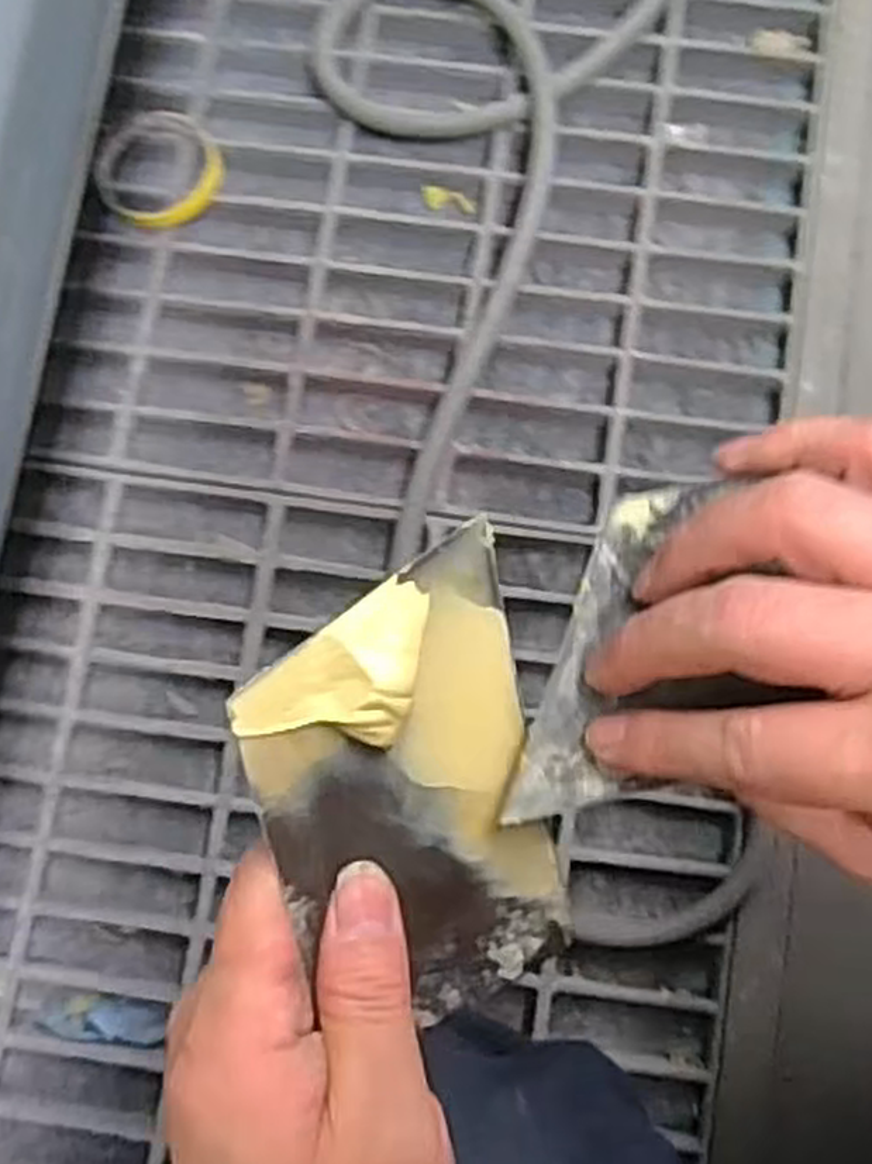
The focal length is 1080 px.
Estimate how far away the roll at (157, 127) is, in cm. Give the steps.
Edge pixels: (93, 170), (226, 170)
True size ~ 9.3 cm
Size in the image = 226 - 93 = 133 px
Depth = focal length * true size / size in the image = 1080 * 9.3 / 133 = 75.5 cm
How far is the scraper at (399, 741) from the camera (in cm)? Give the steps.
Edge pixels: (357, 600), (442, 1018)
True size ~ 10.2 cm
Size in the image = sqrt((442 - 357)**2 + (1018 - 600)**2) = 427 px
Depth = focal length * true size / size in the image = 1080 * 10.2 / 427 = 25.8 cm
